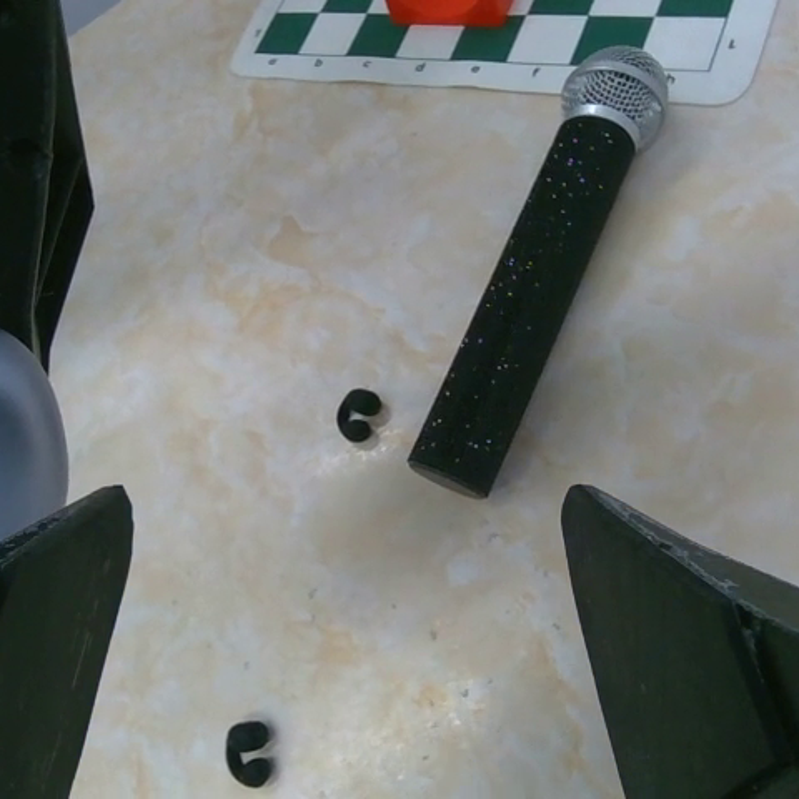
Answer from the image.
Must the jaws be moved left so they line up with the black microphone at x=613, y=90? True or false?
false

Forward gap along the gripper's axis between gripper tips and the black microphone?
25 cm

